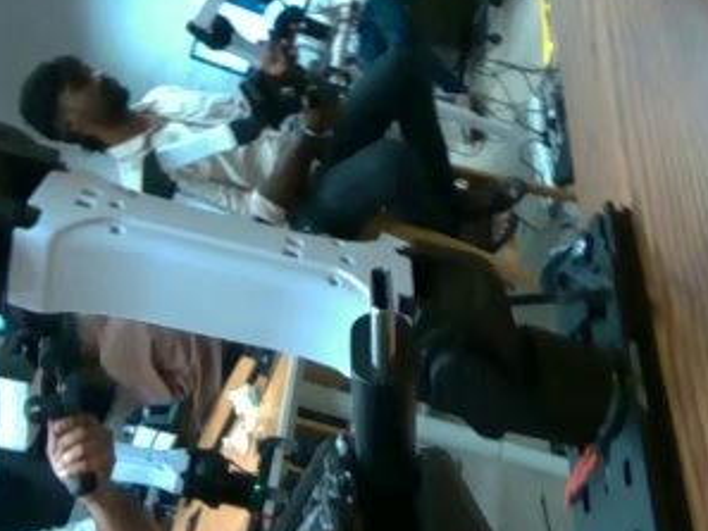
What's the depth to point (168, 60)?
approx. 12.5 ft
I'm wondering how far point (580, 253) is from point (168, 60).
approx. 11.7 ft
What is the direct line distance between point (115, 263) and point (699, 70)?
approx. 1.3 ft
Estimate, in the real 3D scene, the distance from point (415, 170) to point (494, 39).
approx. 5.7 ft
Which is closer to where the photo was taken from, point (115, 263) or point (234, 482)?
point (115, 263)
